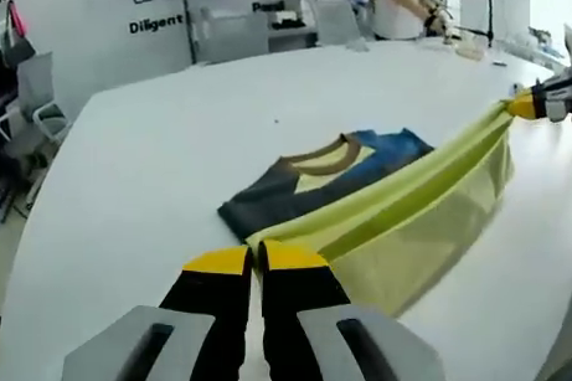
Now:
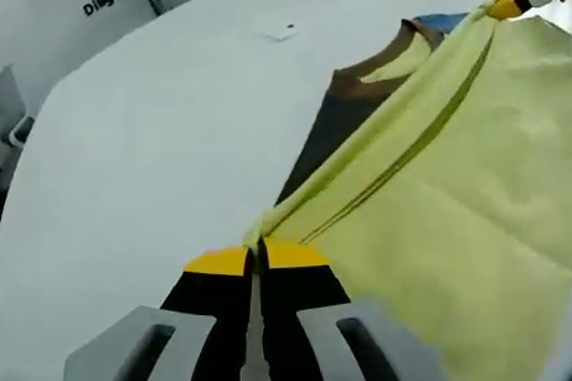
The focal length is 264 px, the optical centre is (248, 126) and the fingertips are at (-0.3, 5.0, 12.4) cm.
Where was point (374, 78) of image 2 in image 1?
[299, 165]
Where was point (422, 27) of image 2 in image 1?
[351, 140]
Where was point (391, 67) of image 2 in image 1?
[315, 161]
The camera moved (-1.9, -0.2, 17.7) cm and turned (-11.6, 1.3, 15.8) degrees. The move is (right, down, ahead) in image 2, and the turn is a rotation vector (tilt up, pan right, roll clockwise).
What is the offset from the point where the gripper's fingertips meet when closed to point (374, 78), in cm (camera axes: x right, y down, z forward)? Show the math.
Match in image 1: (299, 165)
Lens distortion: too large to triangulate
Depth ≈ 18.7 cm
Right of the camera ≈ 9.8 cm
Down from the camera ≈ -3.7 cm
Offset = (right, down, depth) − fingertips = (9.8, -3.7, 18.7) − (-0.3, 5.0, 12.4) = (10.1, -8.7, 6.3) cm
Is that point where the fingertips would close? no
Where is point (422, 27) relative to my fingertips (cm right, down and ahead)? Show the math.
Match in image 1: (351, 140)
Lens distortion: too large to triangulate
Depth ≈ 21.3 cm
Right of the camera ≈ 17.8 cm
Down from the camera ≈ -10.0 cm
Offset = (right, down, depth) − fingertips = (17.8, -10.0, 21.3) − (-0.3, 5.0, 12.4) = (18.1, -15.0, 8.9) cm
Is that point where the fingertips would close? no
